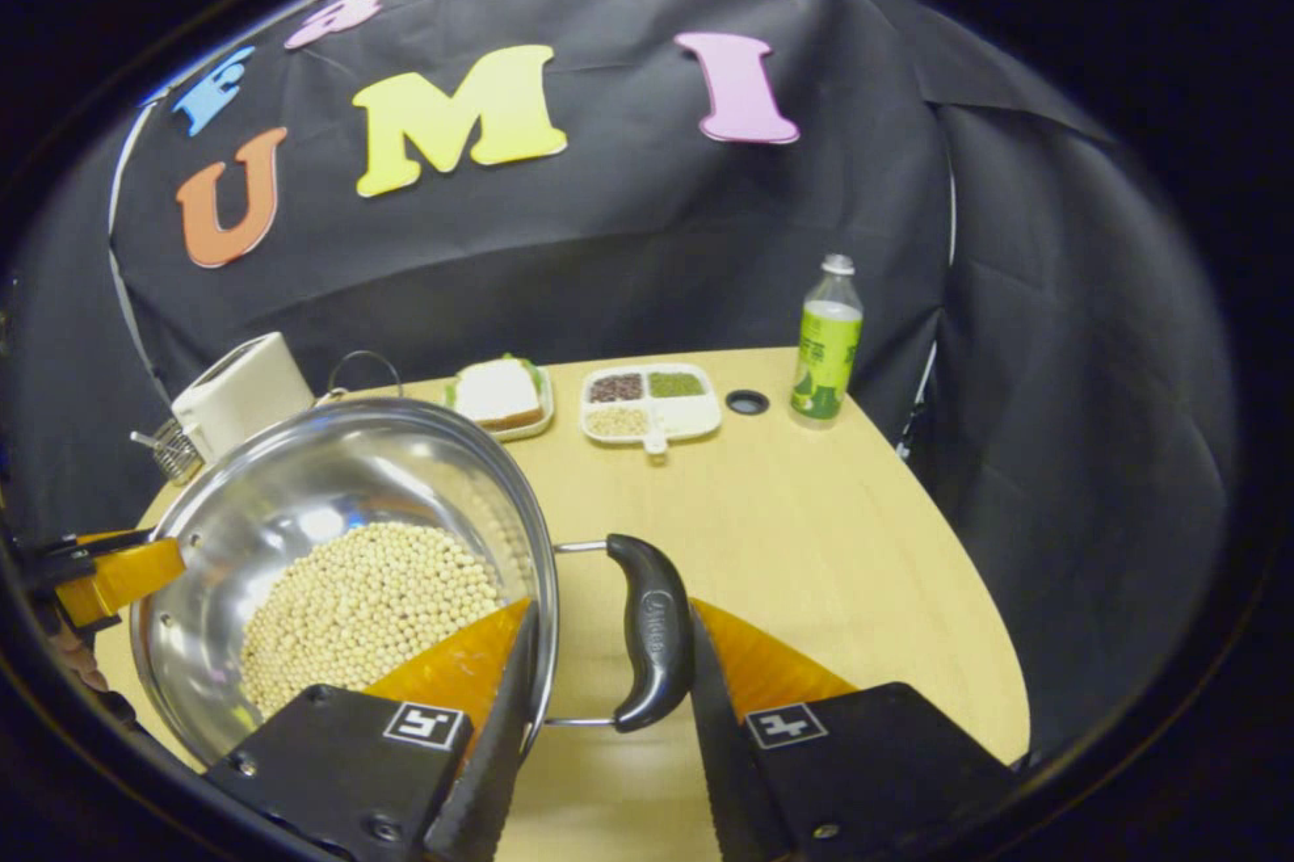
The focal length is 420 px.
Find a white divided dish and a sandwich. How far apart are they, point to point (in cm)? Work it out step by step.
White divided dish: pixel (680, 417), depth ≈ 47.0 cm
Sandwich: pixel (492, 395), depth ≈ 51.4 cm
Difference across the image ≈ 22.7 cm
Depth difference = 51.4 − 47.0 = 4.4 cm
Straight-line distance = √(difference across the image² + depth difference²) = √(22.7² + 4.4²) = 23.1 cm
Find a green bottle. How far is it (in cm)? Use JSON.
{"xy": [831, 326], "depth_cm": 35.8}
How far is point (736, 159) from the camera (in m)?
0.518
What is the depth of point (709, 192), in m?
0.563
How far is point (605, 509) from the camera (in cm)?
38.7
